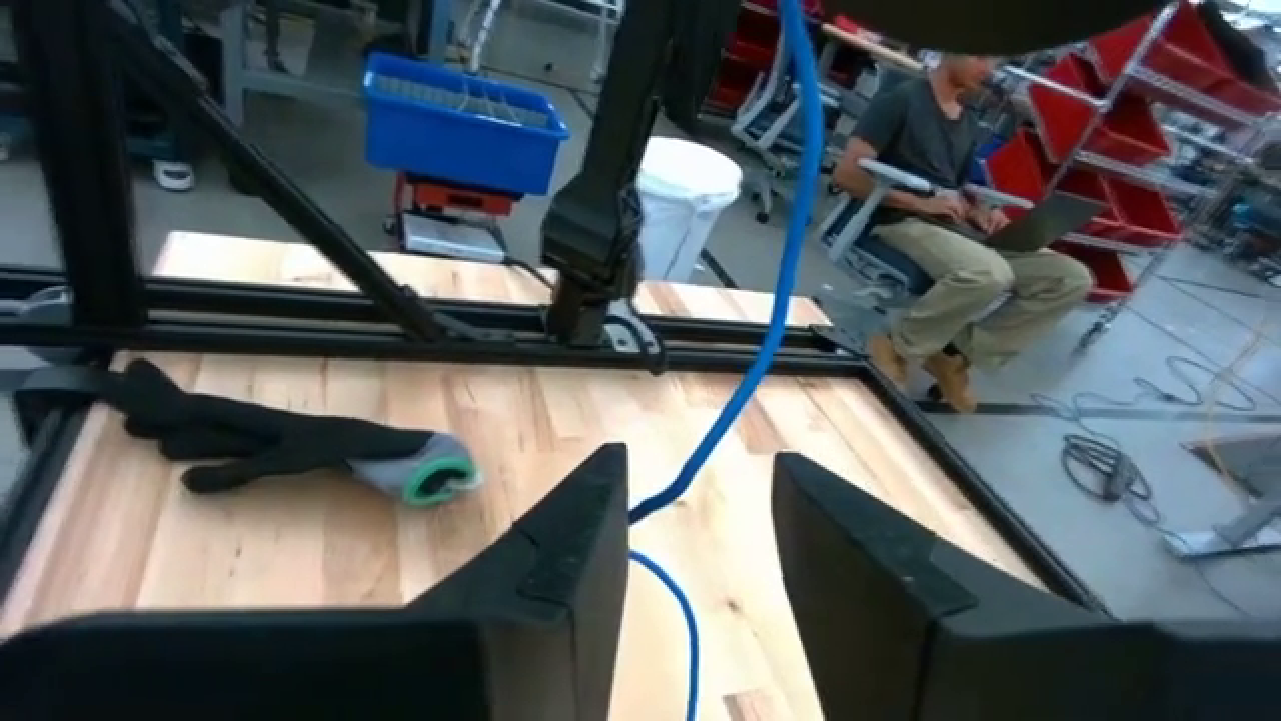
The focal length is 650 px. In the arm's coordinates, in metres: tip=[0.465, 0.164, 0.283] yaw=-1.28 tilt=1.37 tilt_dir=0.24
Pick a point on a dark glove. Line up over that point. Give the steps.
Dark glove: at (301, 451)
Going straight down, the gripper lands: below the picture
Offset right in the picture ≈ -0.177 m
Offset up in the picture ≈ 0.235 m
Picture right, in the arm's axes = (cos(yaw), sin(yaw)) = (cos(-1.28), sin(-1.28)) = (0.287, -0.958)
Picture up, in the arm's axes = (-sin(yaw), cos(yaw)) = (0.958, 0.287)
Move = offset right * picture right + offset up * picture up = -0.177 * (0.287, -0.958) + 0.235 * (0.958, 0.287) = (0.174, 0.237) m
Goal = tip + move = (0.465, 0.164) + (0.174, 0.237) = (0.639, 0.401) m
Distance to move = sqrt(0.174^2 + 0.237^2) = 0.294 m
Already lined up (within 0.02 m)? 0.294 >= 0.02, so no
